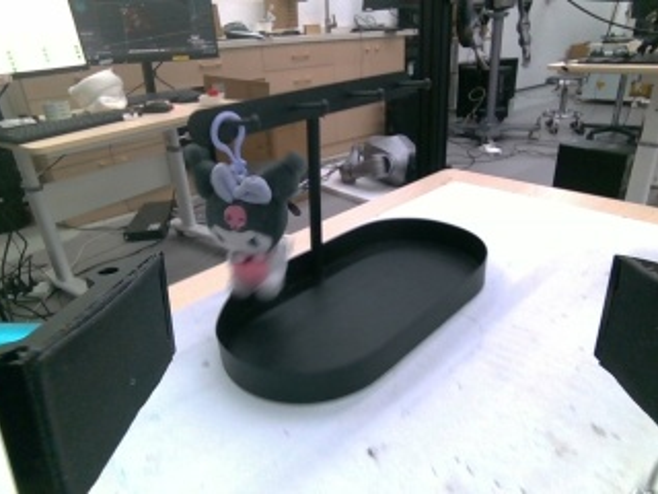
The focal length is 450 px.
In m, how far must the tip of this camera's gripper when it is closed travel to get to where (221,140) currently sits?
0.239

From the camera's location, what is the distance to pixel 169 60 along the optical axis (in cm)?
180.6

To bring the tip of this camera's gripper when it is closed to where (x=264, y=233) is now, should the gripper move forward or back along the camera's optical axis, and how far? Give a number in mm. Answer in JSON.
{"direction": "forward", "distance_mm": 234}

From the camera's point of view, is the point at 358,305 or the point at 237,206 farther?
the point at 358,305

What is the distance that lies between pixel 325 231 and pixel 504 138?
11.168 feet

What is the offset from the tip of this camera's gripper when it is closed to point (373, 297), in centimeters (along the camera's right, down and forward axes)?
(3.1, 4.2, 32.3)

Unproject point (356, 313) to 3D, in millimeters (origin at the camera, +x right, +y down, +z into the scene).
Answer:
(26, 62, 414)

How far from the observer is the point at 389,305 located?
0.423 metres

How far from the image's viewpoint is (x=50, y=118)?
1524 mm

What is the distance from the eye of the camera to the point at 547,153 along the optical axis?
10.379 ft

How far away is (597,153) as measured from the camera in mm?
2000

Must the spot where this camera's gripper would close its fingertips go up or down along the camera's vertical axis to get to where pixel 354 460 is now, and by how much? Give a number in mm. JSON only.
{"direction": "down", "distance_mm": 124}

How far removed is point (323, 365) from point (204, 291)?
0.205 metres

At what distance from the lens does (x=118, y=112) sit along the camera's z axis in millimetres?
1528

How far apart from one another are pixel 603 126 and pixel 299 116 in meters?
3.664

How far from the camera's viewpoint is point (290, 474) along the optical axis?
0.269 metres

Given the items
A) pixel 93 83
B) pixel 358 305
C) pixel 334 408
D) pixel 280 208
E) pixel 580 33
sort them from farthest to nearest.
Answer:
pixel 580 33 → pixel 93 83 → pixel 358 305 → pixel 280 208 → pixel 334 408

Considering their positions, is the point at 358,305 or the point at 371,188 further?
the point at 371,188

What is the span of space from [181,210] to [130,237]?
325mm

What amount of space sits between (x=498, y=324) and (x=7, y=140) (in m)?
1.409

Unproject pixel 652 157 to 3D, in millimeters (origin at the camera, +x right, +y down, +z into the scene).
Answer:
(1342, -371, 1802)

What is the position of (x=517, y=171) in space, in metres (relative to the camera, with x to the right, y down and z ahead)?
(1.214, -0.484, 2.844)

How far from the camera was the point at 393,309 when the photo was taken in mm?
418

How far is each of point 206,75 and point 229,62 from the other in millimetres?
179

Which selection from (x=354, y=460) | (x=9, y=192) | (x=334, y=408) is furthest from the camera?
(x=9, y=192)

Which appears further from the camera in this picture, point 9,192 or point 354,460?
point 9,192

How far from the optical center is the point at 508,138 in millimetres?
3581
